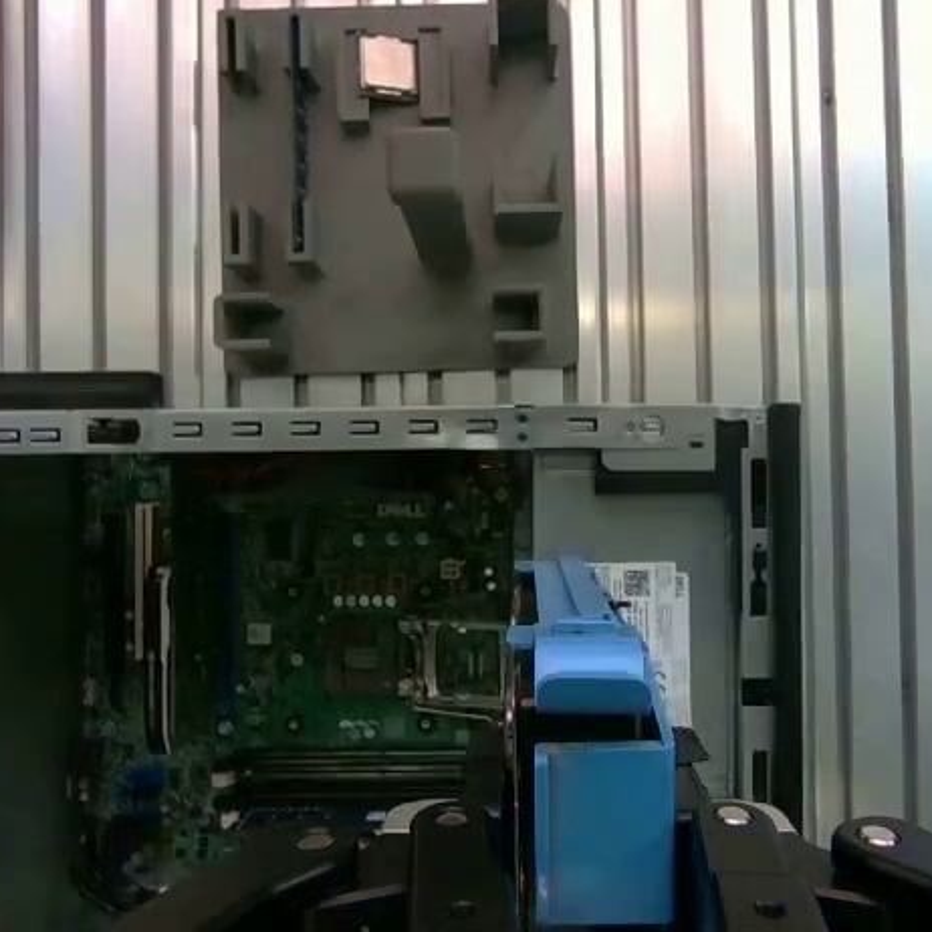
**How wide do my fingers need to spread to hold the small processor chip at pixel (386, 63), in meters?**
Looks like 0.032 meters.

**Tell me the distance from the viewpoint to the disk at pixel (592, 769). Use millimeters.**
I'd say 119 millimeters.

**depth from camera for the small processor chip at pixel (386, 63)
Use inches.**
Depth: 18.2 inches.

